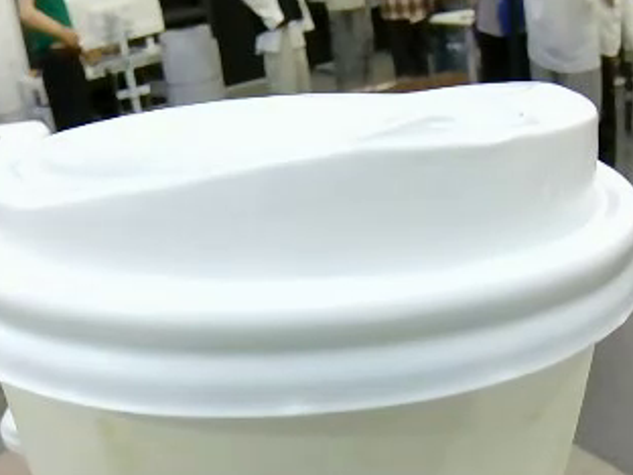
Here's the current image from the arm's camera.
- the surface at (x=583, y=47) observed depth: 290.6 cm.
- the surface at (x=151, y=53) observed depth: 507.0 cm.
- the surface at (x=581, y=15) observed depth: 284.9 cm.
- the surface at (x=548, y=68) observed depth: 299.0 cm.
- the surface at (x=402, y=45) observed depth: 476.0 cm.
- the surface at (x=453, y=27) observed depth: 461.2 cm.
